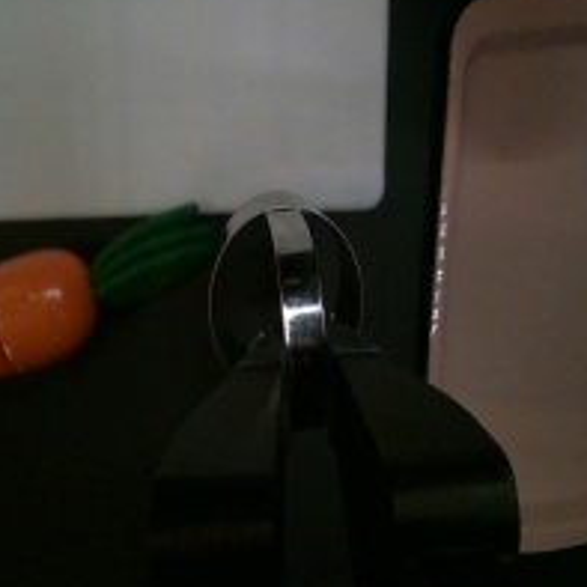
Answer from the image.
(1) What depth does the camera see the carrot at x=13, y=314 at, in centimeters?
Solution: 18.6 centimeters or so.
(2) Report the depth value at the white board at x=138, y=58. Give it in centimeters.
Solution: About 20.2 centimeters from the camera.
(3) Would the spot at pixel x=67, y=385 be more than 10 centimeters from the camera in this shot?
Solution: yes
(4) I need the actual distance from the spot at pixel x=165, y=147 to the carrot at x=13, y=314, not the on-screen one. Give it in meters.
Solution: approx 0.082 meters
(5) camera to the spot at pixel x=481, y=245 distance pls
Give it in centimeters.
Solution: That's 23.9 centimeters.
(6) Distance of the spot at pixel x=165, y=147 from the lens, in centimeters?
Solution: Maybe 20.9 centimeters.
